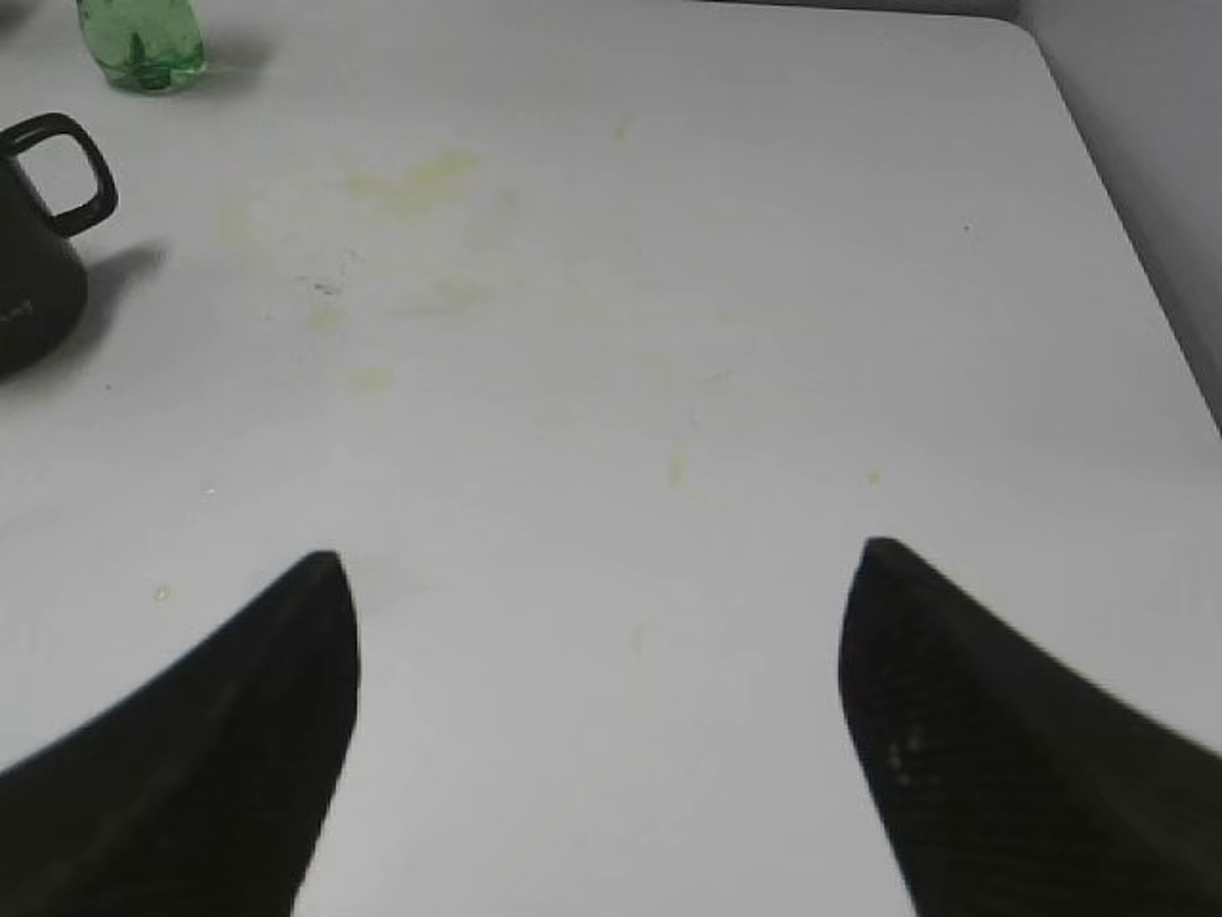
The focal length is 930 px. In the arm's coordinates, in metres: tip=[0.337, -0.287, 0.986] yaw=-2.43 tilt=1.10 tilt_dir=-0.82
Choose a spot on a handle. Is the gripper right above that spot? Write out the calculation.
Handle: at (41, 128)
Where the gripper would land: below the picture
Offset right in the picture ~ -0.234 m
Offset up in the picture ~ 0.283 m
Picture right, in the arm's axes = (cos(yaw), sin(yaw)) = (cos(-2.43), sin(-2.43)) = (-0.757, -0.653)
Picture up, in the arm's axes = (-sin(yaw), cos(yaw)) = (0.653, -0.757)
Move = offset right * picture right + offset up * picture up = -0.234 * (-0.757, -0.653) + 0.283 * (0.653, -0.757) = (0.362, -0.061) m
Target = tip + move = (0.337, -0.287) + (0.362, -0.061) = (0.699, -0.348) m
Length of the move = sqrt(0.362**2 + (-0.061)**2) = 0.367 m
Lined up (within 0.02 m)? 0.367 >= 0.02, so no
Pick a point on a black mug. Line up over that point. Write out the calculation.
Black mug: at (44, 287)
Where the gripper would land: below the picture
Offset right in the picture ~ -0.238 m
Offset up in the picture ~ 0.237 m
Picture right, in the arm's axes = (cos(yaw), sin(yaw)) = (cos(-2.43), sin(-2.43)) = (-0.757, -0.653)
Picture up, in the arm's axes = (-sin(yaw), cos(yaw)) = (0.653, -0.757)
Move = offset right * picture right + offset up * picture up = -0.238 * (-0.757, -0.653) + 0.237 * (0.653, -0.757) = (0.335, -0.024) m
Target = tip + move = (0.337, -0.287) + (0.335, -0.024) = (0.672, -0.311) m
Length of the move = sqrt(0.335**2 + (-0.024)**2) = 0.336 m
Lined up before moving (within 0.02 m)? 0.336 >= 0.02, so no
